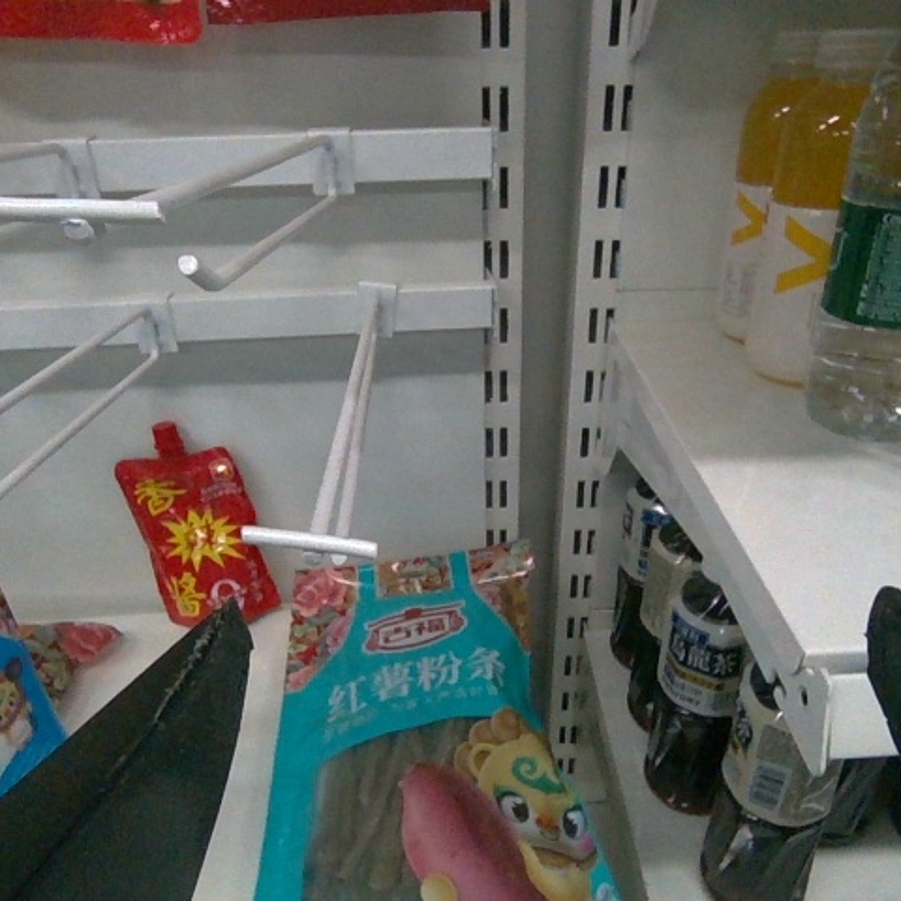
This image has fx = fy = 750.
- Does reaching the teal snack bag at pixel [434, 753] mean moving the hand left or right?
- Left.
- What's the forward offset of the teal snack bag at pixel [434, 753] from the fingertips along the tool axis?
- Approx. 22.4 centimetres.
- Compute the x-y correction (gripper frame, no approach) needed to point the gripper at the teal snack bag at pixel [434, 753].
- Left by 4.0 centimetres, down by 30.5 centimetres.
